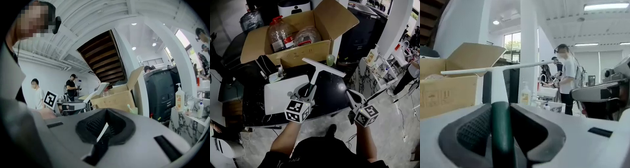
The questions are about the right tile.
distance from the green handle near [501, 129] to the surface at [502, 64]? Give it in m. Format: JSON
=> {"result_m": 1.130}
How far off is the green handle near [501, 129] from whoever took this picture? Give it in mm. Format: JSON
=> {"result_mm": 86}
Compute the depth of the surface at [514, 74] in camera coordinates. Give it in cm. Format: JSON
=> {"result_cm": 160.0}
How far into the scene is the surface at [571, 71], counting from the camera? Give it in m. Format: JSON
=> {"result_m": 1.583}
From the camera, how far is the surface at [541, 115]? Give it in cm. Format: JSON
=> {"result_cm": 8.1}
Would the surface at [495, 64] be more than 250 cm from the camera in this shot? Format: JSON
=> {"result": false}
